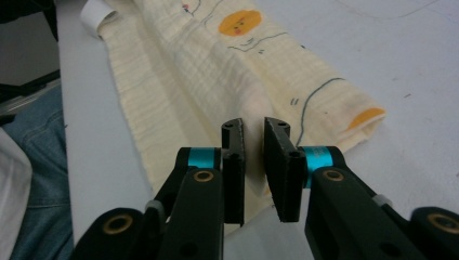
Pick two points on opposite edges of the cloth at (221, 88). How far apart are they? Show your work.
Actual size ≈ 14.5 cm
Edges: (149, 178), (273, 24)
Size in the image = √((273 - 149)² + (178 - 24)²) = 198 px
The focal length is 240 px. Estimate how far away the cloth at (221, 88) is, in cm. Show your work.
Depth = focal length × actual size / size in the image = 240 × 14.5 / 198 = 17.6 cm
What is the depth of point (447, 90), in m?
0.142
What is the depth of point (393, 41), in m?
0.171
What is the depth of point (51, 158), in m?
0.288
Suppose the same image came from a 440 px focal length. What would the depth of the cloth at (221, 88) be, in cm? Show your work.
Depth = focal length × actual size / size in the image = 440 × 14.5 / 198 = 32.2 cm
